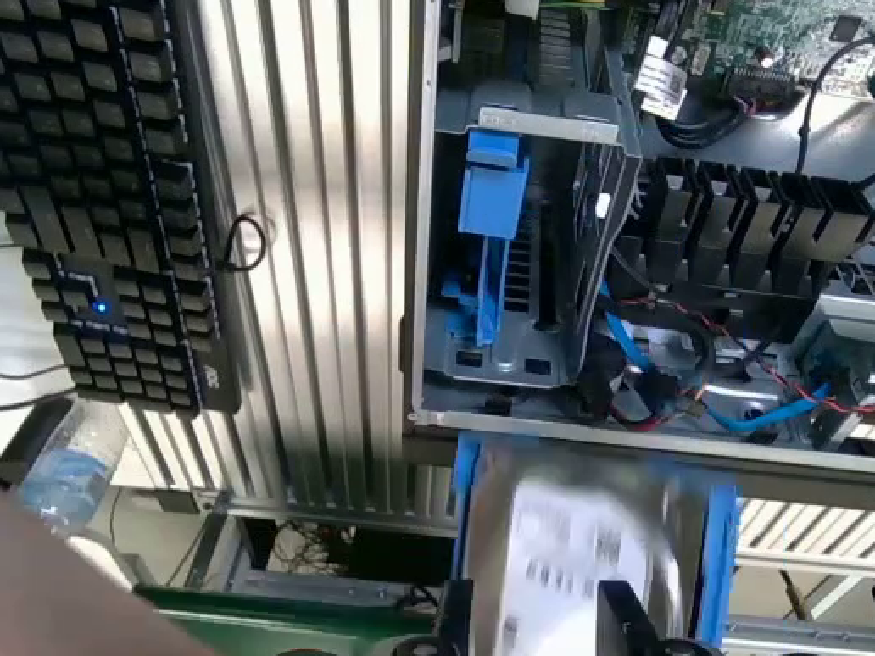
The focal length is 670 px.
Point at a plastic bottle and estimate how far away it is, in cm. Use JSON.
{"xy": [65, 487], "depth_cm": 64.7}
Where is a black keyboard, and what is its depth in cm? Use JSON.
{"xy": [65, 82], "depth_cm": 34.0}
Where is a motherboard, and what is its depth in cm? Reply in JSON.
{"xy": [735, 34], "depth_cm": 31.6}
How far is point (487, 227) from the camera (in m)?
0.247
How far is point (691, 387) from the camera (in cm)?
31.3
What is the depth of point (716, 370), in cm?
35.0
